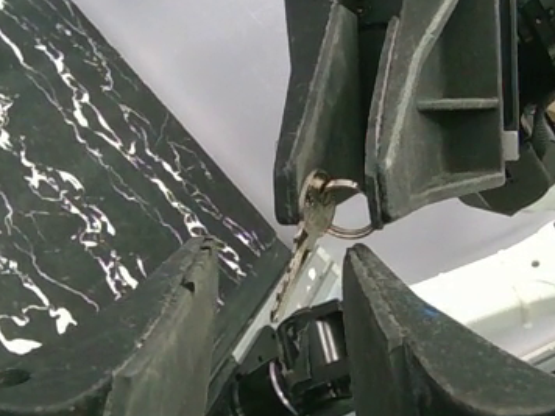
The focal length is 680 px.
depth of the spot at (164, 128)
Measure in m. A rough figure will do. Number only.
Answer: 0.80
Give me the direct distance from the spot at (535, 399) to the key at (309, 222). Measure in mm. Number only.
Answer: 82
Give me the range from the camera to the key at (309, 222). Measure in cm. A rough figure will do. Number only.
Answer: 15
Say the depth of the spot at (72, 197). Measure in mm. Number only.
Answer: 633
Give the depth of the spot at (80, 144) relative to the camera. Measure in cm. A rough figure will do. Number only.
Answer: 68
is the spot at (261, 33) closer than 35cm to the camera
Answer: no
